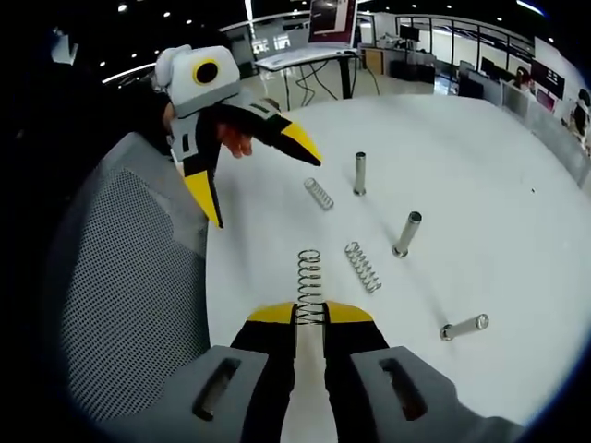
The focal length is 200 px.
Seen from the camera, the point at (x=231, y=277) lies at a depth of 19.7 cm.
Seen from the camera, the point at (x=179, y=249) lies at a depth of 21.8 cm.
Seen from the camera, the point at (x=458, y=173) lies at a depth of 24.0 cm.
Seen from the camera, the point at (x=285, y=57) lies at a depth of 44.0 cm.
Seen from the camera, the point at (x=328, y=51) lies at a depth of 40.3 cm.
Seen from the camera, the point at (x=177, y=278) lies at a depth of 19.6 cm.
